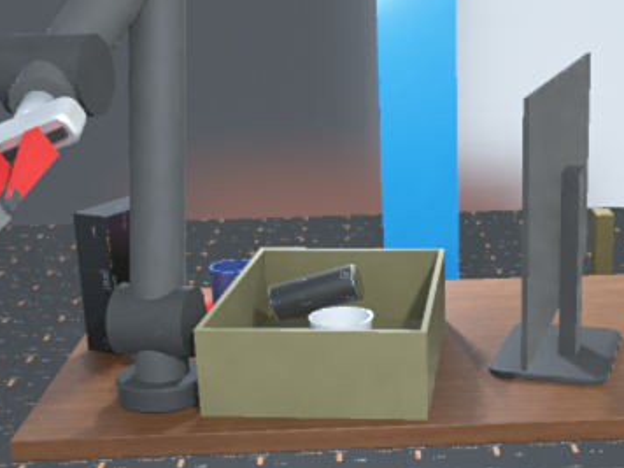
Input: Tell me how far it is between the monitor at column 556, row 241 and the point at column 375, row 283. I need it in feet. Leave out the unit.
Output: 1.2
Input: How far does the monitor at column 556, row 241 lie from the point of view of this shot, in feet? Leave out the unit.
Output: 5.0
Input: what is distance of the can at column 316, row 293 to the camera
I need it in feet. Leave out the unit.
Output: 5.3
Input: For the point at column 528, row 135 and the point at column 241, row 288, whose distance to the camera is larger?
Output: point at column 241, row 288
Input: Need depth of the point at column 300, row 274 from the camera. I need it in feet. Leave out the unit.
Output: 6.0
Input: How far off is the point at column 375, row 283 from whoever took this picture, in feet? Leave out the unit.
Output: 5.9
